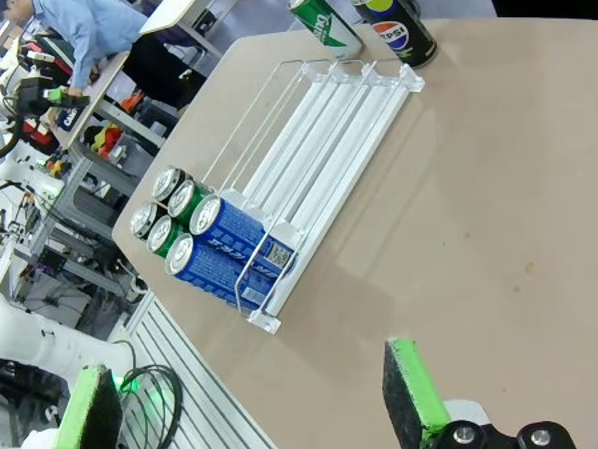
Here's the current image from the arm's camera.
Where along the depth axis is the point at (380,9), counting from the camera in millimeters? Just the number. 561
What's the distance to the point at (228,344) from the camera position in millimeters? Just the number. 632
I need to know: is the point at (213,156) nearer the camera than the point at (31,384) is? yes
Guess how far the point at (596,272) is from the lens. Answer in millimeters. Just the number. 352
